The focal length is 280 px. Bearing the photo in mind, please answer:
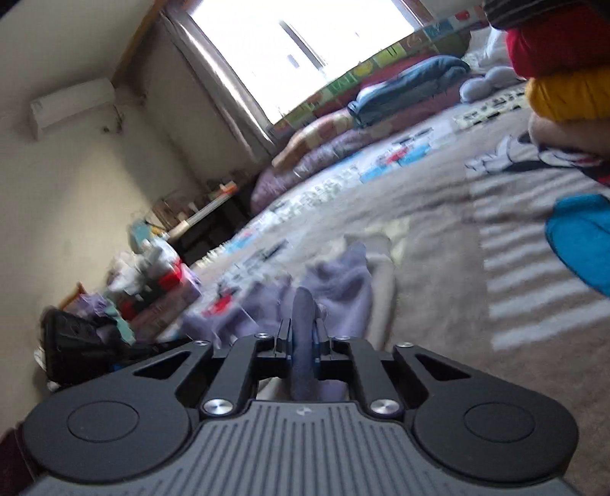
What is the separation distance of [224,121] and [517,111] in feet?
5.941

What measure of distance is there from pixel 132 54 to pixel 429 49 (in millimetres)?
2321

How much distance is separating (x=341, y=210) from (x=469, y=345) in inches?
15.80

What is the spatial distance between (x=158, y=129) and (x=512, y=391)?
9.293 feet

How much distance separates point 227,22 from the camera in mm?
1480

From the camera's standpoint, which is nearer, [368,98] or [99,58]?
[368,98]

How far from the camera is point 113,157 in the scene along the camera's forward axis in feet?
6.045

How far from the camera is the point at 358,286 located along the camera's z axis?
218mm

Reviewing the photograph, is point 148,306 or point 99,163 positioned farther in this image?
point 99,163

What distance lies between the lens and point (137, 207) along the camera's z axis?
6.295 feet

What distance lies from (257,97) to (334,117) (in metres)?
0.818

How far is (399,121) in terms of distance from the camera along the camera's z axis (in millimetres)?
1005

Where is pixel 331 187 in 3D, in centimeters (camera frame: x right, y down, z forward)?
(8.5, -20.6, 80.7)

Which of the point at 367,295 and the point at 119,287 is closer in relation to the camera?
the point at 367,295

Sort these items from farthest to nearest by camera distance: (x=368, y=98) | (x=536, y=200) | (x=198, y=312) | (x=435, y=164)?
(x=368, y=98), (x=198, y=312), (x=435, y=164), (x=536, y=200)

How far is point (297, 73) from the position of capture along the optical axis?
1.590 meters

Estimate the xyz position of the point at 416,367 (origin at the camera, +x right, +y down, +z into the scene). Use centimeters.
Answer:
(3.2, 3.0, 7.1)

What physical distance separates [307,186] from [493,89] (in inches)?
33.10

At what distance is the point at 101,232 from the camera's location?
5.460 ft

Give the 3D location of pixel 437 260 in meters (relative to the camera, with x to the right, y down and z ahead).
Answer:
(0.110, 0.002, 0.213)

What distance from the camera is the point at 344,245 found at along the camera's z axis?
1.190 feet

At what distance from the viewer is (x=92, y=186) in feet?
5.488

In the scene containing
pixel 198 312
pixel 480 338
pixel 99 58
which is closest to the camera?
pixel 480 338
